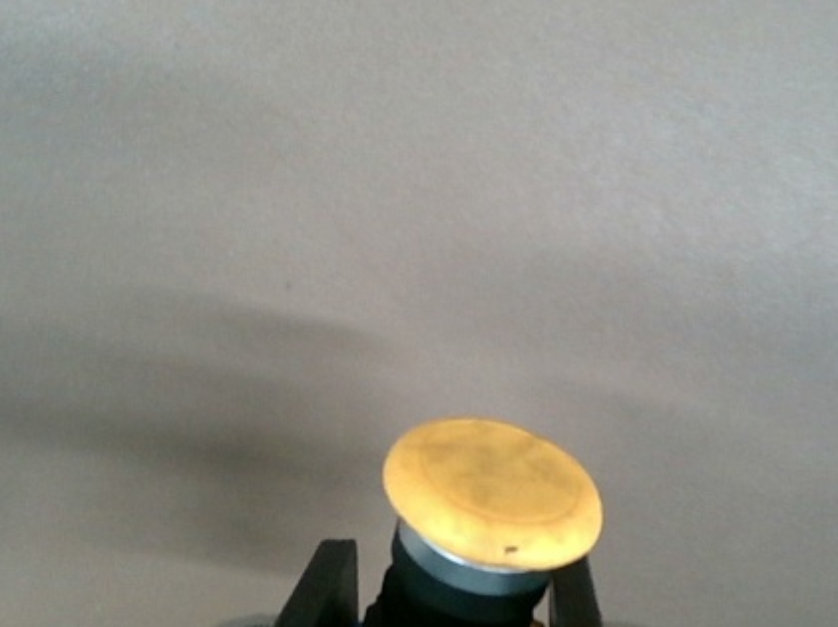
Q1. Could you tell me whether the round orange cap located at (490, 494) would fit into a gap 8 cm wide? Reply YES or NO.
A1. YES.

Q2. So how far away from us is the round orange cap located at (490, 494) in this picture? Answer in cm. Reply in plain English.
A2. The camera is 12.6 cm from the round orange cap located at (490, 494).

